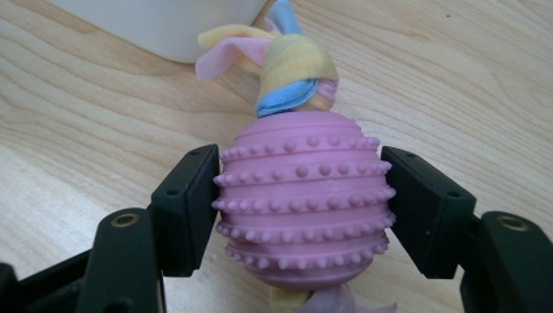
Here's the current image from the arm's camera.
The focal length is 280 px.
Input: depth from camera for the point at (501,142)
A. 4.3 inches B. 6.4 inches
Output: B
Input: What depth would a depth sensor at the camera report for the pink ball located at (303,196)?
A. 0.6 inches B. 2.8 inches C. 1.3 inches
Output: B
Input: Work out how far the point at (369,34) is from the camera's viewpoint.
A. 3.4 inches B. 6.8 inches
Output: B
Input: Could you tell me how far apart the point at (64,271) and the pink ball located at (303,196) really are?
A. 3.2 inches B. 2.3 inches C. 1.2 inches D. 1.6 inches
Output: B
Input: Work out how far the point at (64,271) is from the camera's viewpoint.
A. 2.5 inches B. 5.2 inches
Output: A
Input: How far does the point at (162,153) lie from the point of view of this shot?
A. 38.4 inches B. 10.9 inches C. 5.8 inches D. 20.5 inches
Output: C
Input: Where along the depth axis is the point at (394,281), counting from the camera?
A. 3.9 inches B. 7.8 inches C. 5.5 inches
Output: C
